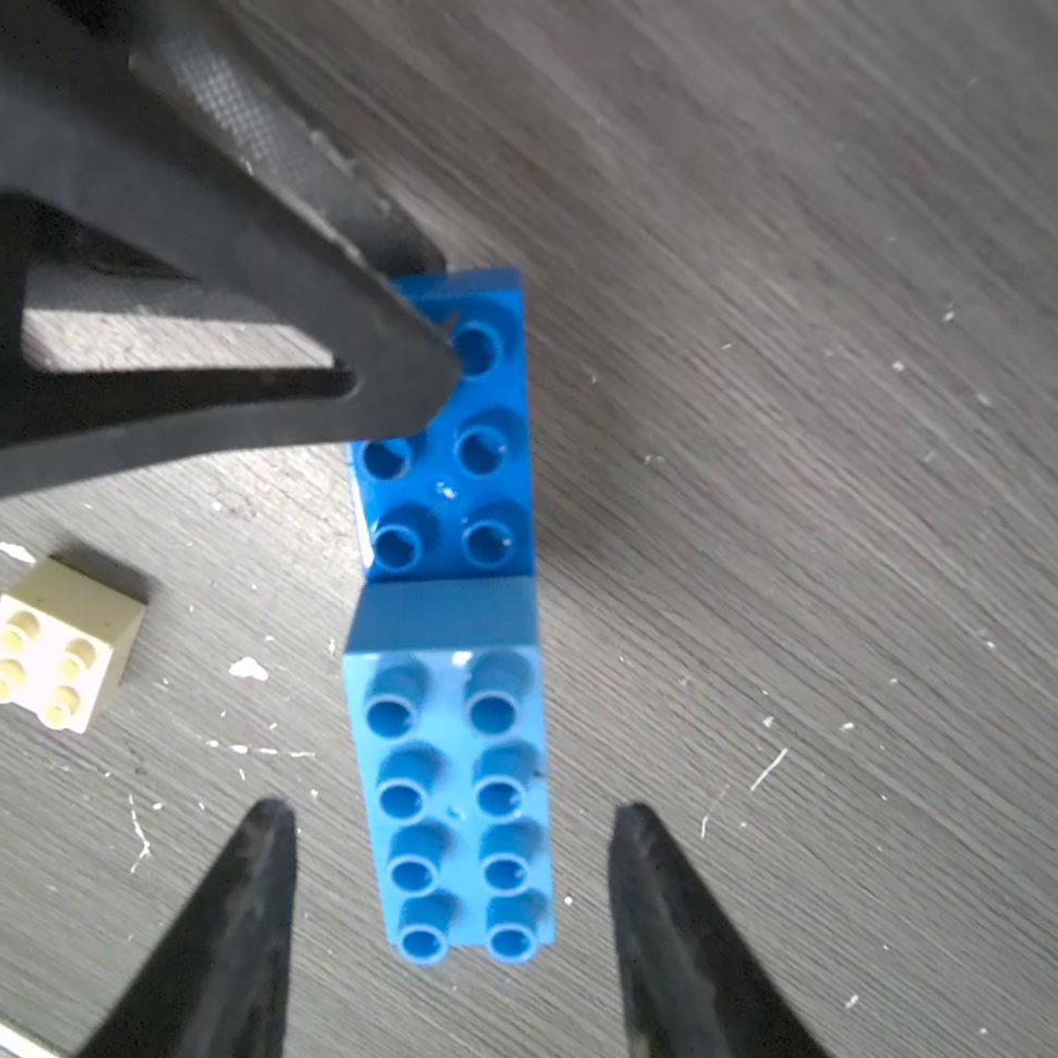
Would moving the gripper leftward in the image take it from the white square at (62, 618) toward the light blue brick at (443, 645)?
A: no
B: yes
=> A
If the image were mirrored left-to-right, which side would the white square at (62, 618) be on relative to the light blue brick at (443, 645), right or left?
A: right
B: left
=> A
